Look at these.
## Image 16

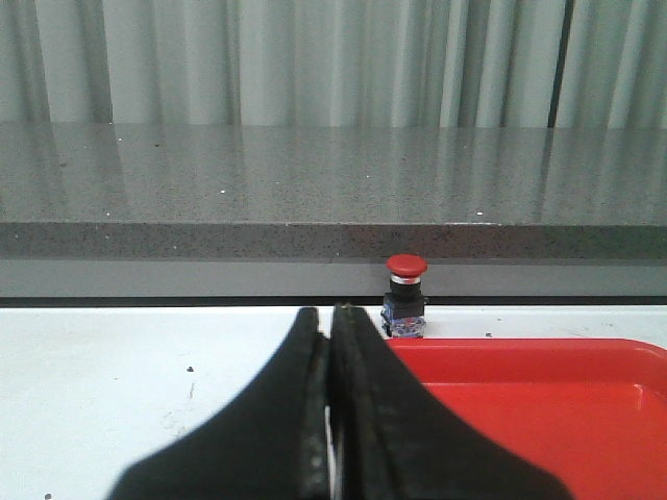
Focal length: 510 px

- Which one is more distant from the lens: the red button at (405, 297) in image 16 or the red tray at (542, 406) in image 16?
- The farther one is the red button.
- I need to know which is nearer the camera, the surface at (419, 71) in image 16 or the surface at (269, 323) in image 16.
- It looks like the surface at (269, 323) in image 16 is nearer.
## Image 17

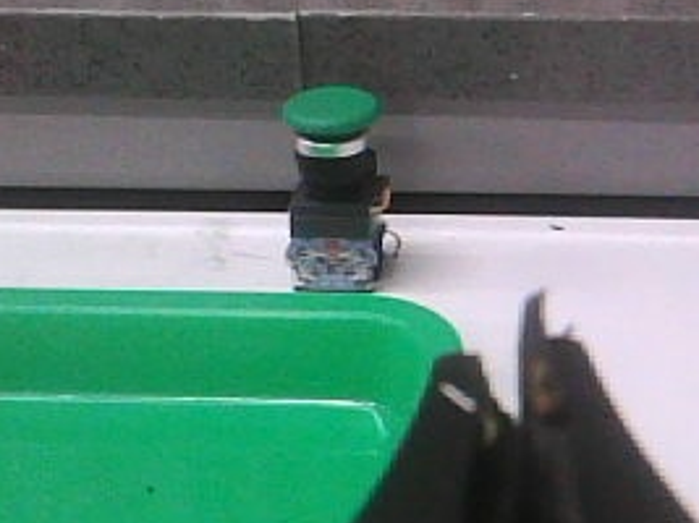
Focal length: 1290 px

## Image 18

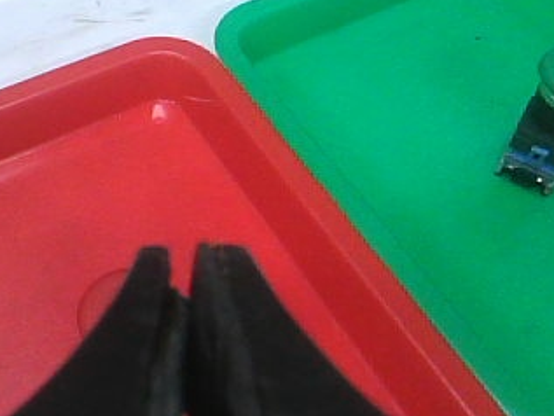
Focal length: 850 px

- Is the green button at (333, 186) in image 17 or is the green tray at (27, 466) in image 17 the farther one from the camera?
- I think the green button.
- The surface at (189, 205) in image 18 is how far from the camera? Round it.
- The surface at (189, 205) in image 18 sits about 44 cm away.
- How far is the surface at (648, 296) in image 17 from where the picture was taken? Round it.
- 50 cm.
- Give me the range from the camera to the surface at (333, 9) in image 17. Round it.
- The camera is 53 cm from the surface at (333, 9) in image 17.
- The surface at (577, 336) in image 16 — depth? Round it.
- 49 cm from the camera.
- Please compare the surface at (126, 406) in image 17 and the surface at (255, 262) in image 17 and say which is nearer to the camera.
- Closer: the surface at (126, 406) in image 17
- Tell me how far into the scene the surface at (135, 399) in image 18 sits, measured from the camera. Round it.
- About 8 cm from the camera.
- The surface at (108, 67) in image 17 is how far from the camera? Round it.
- 55 cm or so.
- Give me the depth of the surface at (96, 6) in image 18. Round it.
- I'd estimate 52 cm.
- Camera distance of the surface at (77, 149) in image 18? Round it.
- Maybe 45 cm.
